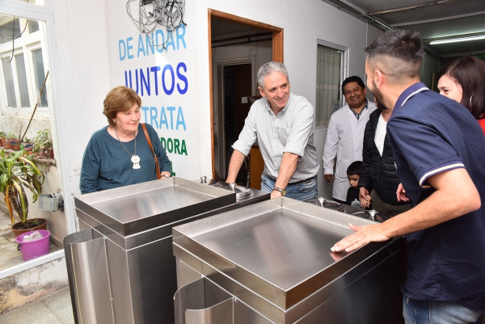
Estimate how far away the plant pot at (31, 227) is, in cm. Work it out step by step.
Opposite edges: (12, 231), (47, 221)
True size ≈ 29.5 cm
Apparent size = √((47 - 12)² + (231 - 221)²) = 36 px
Focal length ≈ 330 px
Distance = focal length × true size / apparent size = 330 × 29.5 / 36 = 270.4 cm
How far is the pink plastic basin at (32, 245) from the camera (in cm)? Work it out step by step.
Opposite edges: (17, 247), (50, 236)
True size ≈ 26.8 cm
Apparent size = √((50 - 17)² + (247 - 236)²) = 35 px
Distance = focal length × true size / apparent size = 330 × 26.8 / 35 = 252.7 cm
